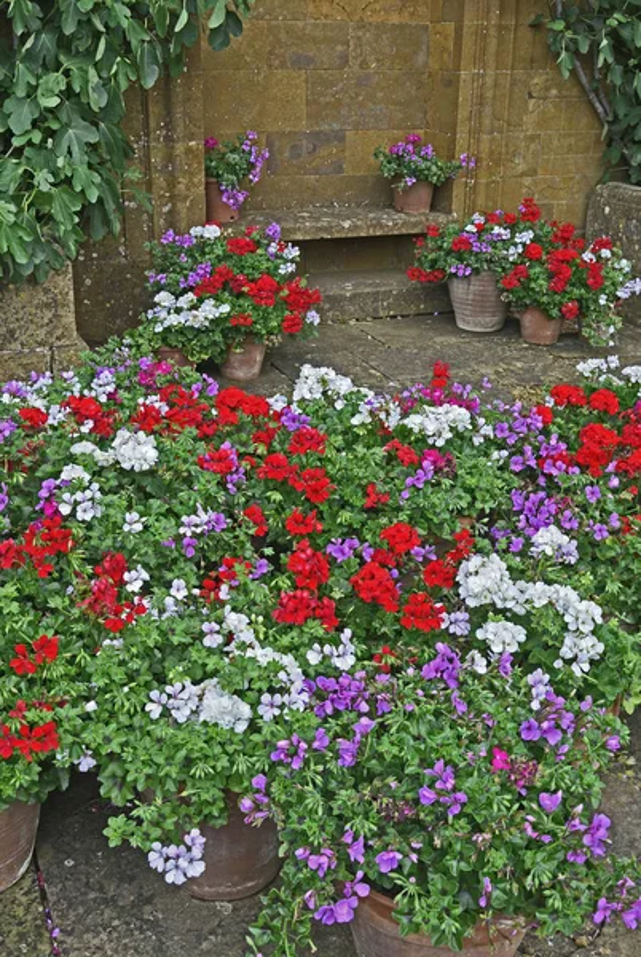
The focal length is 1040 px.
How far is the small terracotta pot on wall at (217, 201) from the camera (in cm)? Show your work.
Opposite edges: (214, 179), (215, 224)
Physical span: about 23.4 cm
Span in the image = sqrt((215 - 214)^2 + (224 - 179)^2) = 45 px
Distance = focal length * physical span / span in the image = 1040 * 23.4 / 45 = 540.8 cm
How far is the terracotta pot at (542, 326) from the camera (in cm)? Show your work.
Opposite edges: (519, 326), (561, 326)
Physical span: about 22.0 cm
Span in the image = 561 - 519 = 42 px
Distance = focal length * physical span / span in the image = 1040 * 22.0 / 42 = 544.8 cm
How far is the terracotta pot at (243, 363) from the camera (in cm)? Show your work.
Opposite edges: (249, 338), (233, 382)
Physical span: about 21.2 cm
Span in the image = sqrt((249 - 233)^2 + (382 - 338)^2) = 47 px
Distance = focal length * physical span / span in the image = 1040 * 21.2 / 47 = 469.1 cm
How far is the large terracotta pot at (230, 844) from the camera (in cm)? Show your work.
Opposite edges: (232, 794), (232, 901)
Physical span: about 23.1 cm
Span in the image = 901 - 794 = 107 px
Distance = focal length * physical span / span in the image = 1040 * 23.1 / 107 = 224.5 cm
